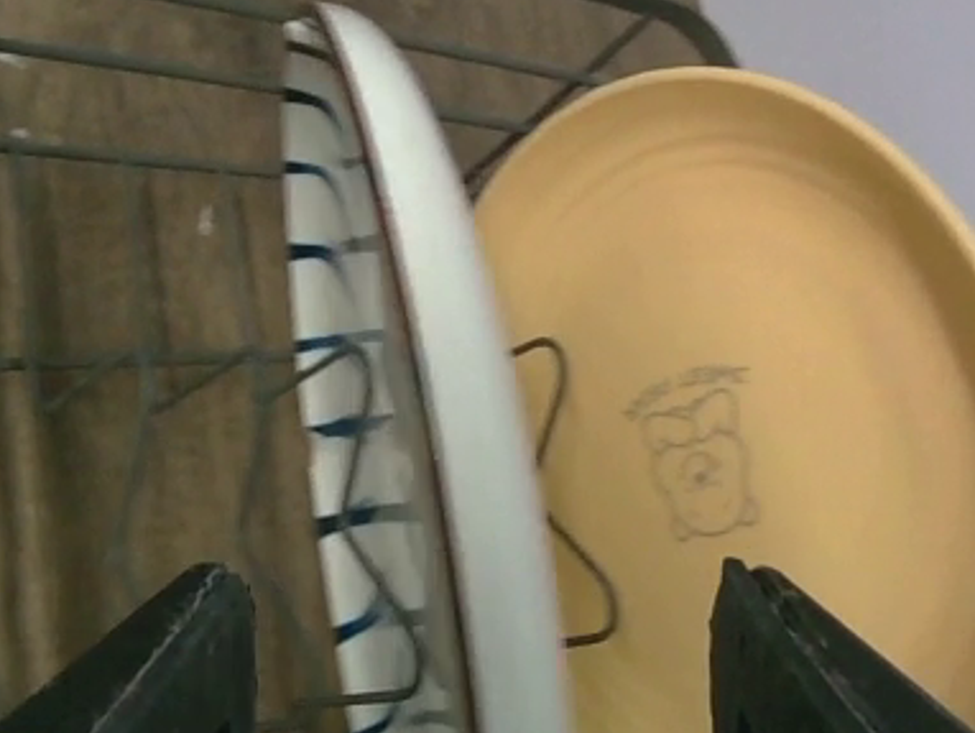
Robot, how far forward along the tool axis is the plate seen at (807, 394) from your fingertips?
Approximately 13.2 cm.
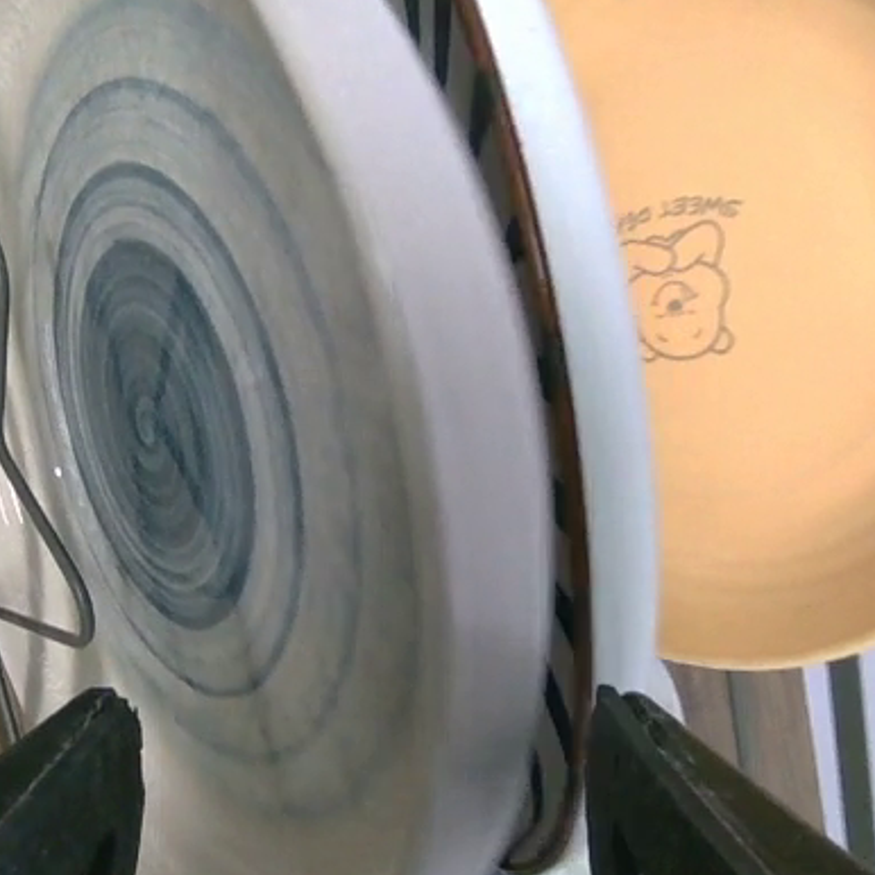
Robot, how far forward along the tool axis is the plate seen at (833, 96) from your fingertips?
Approximately 12.9 cm.
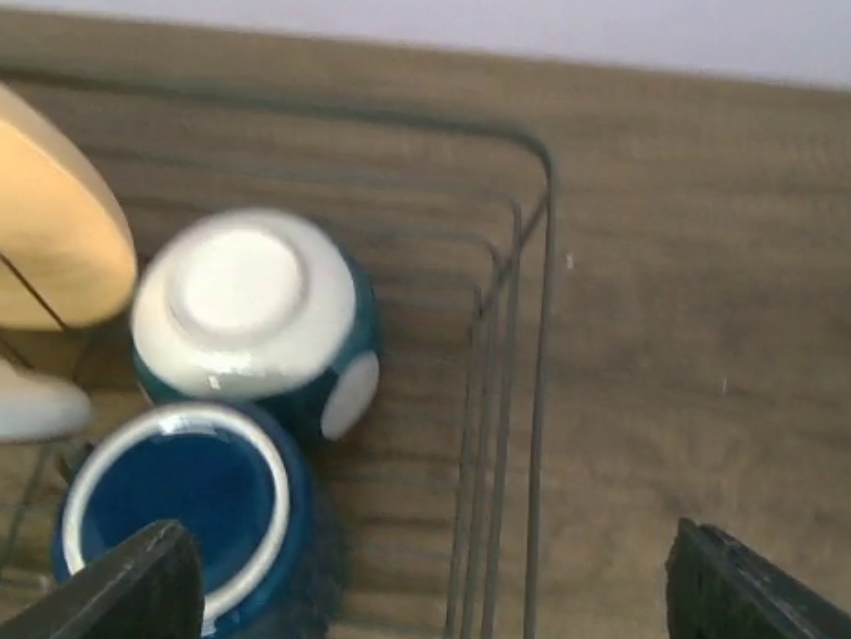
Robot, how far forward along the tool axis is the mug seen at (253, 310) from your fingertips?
Approximately 18.8 cm.
